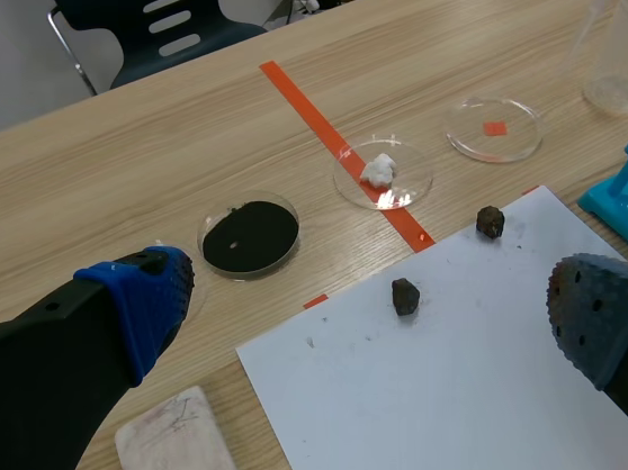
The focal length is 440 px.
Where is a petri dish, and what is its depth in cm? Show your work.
Pixel: (494, 130)
Opposite edges: (445, 128), (543, 132)
Apparent size = √((543 - 445)² + (132 - 128)²) = 98 px
True size ≈ 9.4 cm
Depth = focal length × true size / apparent size = 440 × 9.4 / 98 = 42.2 cm
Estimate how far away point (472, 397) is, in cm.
29.7
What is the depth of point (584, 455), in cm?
27.2
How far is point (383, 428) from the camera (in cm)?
29.0
